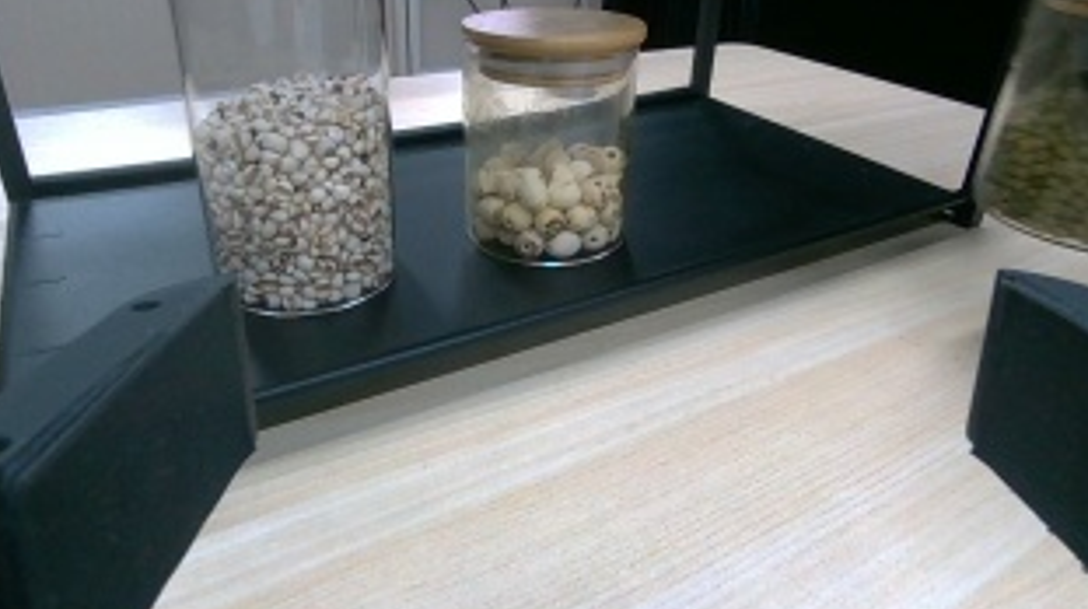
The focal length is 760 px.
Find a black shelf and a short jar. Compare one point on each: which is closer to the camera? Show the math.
Black shelf: pixel (718, 197), depth ≈ 38.4 cm
Short jar: pixel (550, 138), depth ≈ 28.8 cm
Depths: 28.8 < 38.4
Closer: short jar
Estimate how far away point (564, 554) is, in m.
0.184
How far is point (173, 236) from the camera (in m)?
0.312
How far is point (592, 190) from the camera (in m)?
0.303
